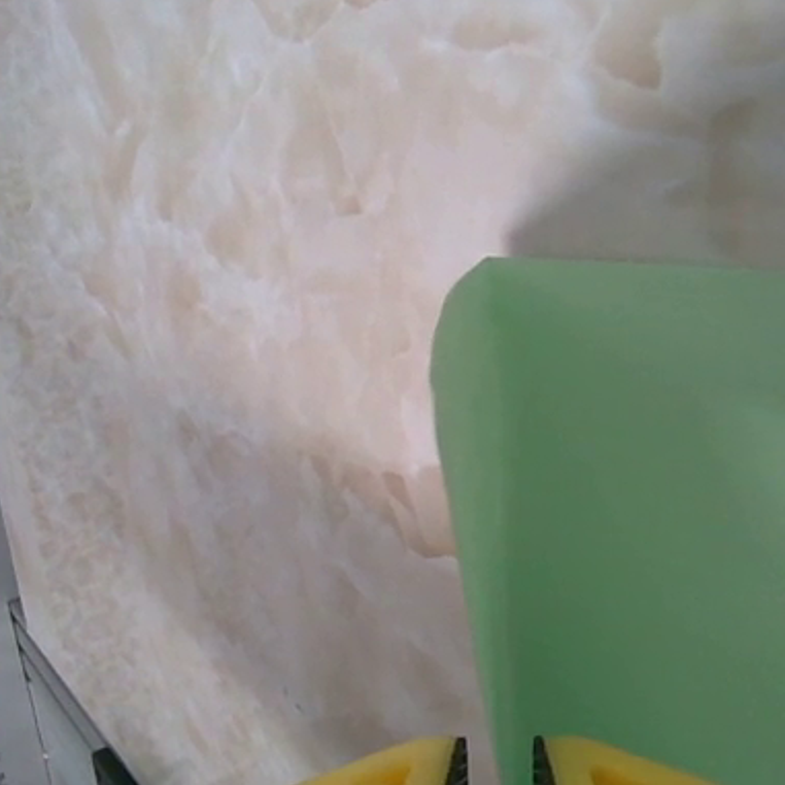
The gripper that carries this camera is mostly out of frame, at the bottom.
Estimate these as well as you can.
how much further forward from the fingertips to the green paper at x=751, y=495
Looks like 5 centimeters.

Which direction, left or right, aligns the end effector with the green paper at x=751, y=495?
right

